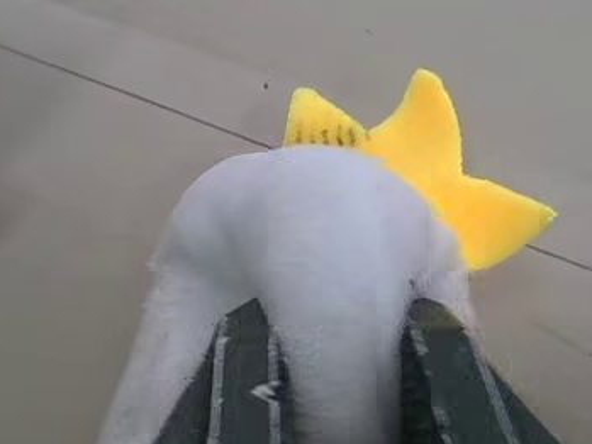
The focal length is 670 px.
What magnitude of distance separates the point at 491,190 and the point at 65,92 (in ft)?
0.349

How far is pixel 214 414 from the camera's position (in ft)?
0.213

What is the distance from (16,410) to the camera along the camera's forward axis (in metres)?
0.116

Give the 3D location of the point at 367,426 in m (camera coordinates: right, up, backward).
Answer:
(0.008, -0.022, -0.072)

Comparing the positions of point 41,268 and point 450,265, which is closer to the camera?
point 450,265

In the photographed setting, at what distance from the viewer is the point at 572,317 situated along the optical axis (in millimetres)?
132

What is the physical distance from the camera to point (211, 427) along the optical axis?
6.4 centimetres

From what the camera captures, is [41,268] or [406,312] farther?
[41,268]

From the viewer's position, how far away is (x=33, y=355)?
123 millimetres

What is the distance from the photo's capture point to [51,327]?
12.7 cm

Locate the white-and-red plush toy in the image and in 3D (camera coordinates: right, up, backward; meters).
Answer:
(311, 219), at (0.002, 0.000, -0.085)

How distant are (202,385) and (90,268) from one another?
72mm

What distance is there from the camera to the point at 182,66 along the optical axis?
17.3 centimetres

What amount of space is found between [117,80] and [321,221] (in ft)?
0.340

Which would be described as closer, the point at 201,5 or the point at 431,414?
the point at 431,414

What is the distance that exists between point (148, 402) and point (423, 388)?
0.043 m

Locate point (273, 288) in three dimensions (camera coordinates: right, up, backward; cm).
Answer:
(-0.3, -0.8, -8.1)

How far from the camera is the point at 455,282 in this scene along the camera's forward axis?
99mm
